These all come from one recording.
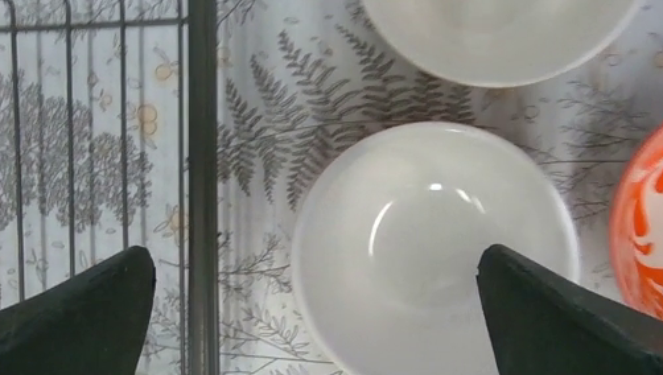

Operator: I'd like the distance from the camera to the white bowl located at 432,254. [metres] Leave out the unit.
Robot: 0.291
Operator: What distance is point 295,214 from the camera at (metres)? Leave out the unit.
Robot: 0.299
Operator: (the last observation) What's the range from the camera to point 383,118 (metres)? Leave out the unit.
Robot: 0.292
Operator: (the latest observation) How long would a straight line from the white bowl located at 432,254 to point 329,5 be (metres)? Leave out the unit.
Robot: 0.137
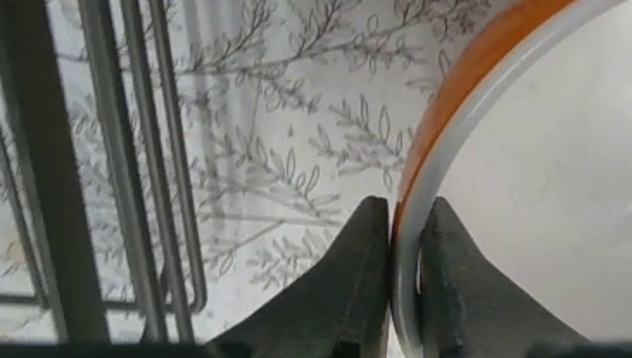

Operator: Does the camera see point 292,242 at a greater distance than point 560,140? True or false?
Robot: True
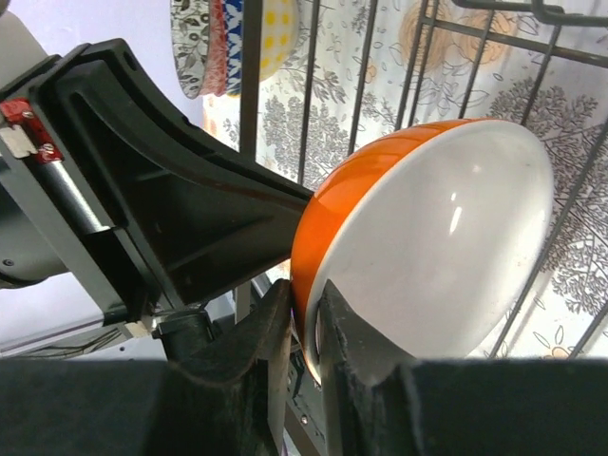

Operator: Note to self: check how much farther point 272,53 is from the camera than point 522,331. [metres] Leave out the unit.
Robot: 0.096
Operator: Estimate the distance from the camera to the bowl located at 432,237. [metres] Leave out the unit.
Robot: 0.172
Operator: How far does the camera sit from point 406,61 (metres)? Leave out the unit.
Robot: 0.251
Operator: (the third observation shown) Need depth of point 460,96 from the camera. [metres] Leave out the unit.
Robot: 0.222
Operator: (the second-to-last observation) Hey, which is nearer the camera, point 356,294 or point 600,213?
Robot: point 356,294
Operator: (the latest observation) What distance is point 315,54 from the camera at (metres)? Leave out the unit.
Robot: 0.330
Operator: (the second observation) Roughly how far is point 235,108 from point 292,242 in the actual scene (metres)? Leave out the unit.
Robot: 0.044
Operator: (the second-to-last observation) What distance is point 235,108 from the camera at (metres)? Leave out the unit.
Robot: 0.209
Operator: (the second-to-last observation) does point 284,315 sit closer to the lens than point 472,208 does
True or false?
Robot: True
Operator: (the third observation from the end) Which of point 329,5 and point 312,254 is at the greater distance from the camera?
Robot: point 329,5
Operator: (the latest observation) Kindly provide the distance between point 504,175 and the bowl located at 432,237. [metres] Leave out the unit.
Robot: 0.037
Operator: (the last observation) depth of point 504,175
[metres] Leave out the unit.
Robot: 0.153
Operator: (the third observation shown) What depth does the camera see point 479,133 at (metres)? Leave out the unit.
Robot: 0.128
